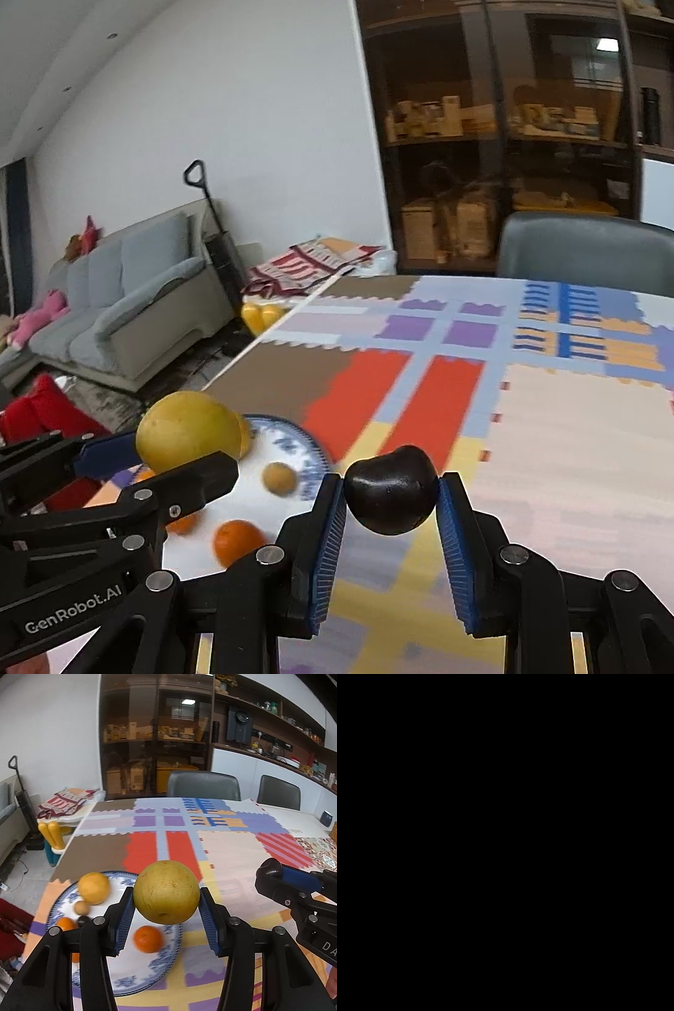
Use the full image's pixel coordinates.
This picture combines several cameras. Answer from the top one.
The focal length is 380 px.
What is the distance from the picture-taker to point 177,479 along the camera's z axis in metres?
0.126

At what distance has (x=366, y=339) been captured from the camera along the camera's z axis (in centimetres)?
48.4

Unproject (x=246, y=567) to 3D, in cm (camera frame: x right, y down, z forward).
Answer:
(-2.1, 4.7, 6.7)

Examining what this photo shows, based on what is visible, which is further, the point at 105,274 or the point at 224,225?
the point at 105,274

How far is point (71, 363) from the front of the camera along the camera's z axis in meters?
2.111

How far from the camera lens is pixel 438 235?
1.298m

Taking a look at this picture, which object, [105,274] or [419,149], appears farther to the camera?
[105,274]

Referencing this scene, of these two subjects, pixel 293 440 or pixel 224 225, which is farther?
pixel 224 225

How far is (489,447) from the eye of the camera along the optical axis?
0.925 feet

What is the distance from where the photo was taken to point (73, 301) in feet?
9.236

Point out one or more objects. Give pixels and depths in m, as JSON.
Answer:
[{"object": "small dark plum", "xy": [392, 498], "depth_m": 0.097}]

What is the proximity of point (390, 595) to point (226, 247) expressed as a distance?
186.6 centimetres

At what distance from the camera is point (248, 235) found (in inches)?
79.10

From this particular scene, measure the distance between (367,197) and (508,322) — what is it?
128.7cm

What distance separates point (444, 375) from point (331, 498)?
0.311 meters

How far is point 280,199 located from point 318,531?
189.4 centimetres

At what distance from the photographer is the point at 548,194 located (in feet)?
3.363

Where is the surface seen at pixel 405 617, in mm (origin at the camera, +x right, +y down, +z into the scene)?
(35, 166, 176)
